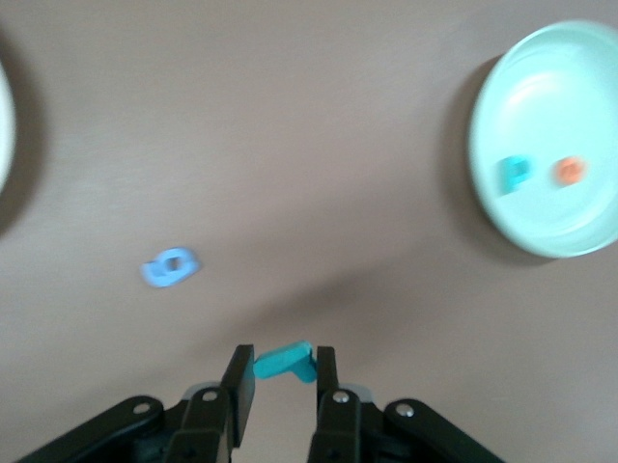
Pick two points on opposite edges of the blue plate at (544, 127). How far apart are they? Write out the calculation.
Real size ≈ 19.1 cm
Edges: (543, 29), (543, 255)
Size in the image = 255 - 29 = 226 px
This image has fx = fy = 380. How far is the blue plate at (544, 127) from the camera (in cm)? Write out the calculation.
Depth = focal length · real size / size in the image = 380 · 19.1 / 226 = 32.1 cm
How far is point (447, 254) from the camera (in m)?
0.33
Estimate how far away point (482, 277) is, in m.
0.34
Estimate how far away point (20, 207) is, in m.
0.26
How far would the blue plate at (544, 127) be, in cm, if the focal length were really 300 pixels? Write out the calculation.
Depth = focal length · real size / size in the image = 300 · 19.1 / 226 = 25.4 cm
